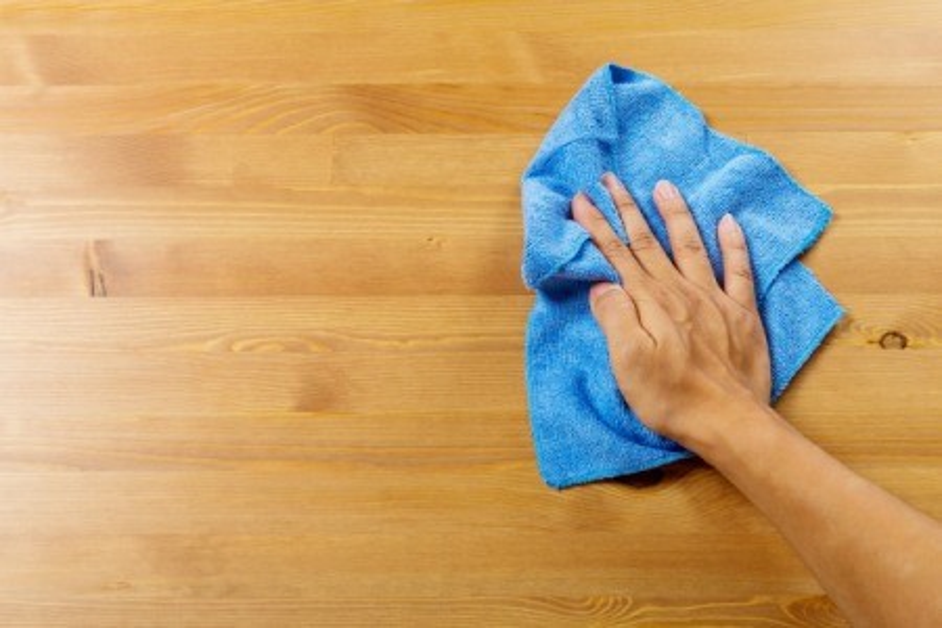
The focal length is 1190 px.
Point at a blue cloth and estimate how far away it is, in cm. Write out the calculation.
Pixel: (570, 258)
Edge pixels: (570, 484), (696, 107)
Apparent size = √((696 − 570)² + (484 − 107)²) = 397 px
Actual size ≈ 25.5 cm
Distance = focal length × actual size ÷ apparent size = 1190 × 25.5 ÷ 397 = 76.4 cm
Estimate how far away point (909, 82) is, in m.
0.811
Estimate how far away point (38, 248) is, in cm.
78.6
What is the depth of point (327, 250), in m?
0.783
